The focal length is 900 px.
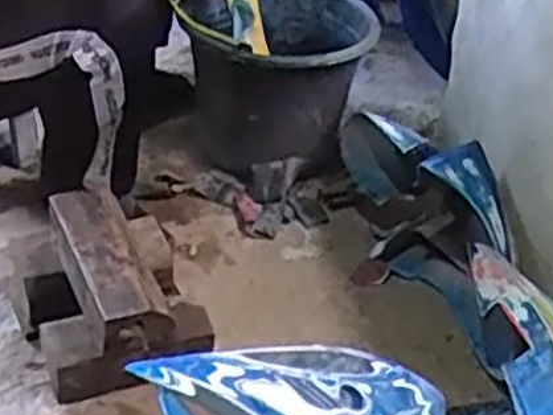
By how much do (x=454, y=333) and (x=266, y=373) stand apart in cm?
49.1

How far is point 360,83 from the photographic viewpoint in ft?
6.204

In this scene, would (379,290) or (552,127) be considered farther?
(379,290)

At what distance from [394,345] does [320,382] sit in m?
0.408

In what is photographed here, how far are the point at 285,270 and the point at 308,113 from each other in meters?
0.257

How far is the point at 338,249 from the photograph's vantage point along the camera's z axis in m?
1.402

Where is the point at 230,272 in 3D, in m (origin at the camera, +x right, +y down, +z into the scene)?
(-0.068, 0.098, 1.346)

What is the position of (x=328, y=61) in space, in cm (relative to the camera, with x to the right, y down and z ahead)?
(8.1, -22.5, 138.9)

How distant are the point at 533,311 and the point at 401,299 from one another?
28.9 centimetres

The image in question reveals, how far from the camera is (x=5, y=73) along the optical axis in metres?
1.173

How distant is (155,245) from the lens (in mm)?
1268

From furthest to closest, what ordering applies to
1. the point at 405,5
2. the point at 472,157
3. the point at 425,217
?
the point at 405,5, the point at 425,217, the point at 472,157

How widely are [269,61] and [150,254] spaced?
1.163 ft

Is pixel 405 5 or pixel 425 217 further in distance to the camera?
pixel 405 5

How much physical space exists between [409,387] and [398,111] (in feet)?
3.262

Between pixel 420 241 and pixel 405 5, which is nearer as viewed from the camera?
pixel 420 241

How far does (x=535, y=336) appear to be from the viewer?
102.8 cm

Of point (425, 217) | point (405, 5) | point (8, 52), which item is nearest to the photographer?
point (8, 52)

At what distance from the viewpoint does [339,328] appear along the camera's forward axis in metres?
1.278

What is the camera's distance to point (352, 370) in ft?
2.945

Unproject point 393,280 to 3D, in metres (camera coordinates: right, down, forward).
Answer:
(0.175, 0.110, 1.339)

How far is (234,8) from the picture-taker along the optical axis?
4.731 feet

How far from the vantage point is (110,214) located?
1176 mm
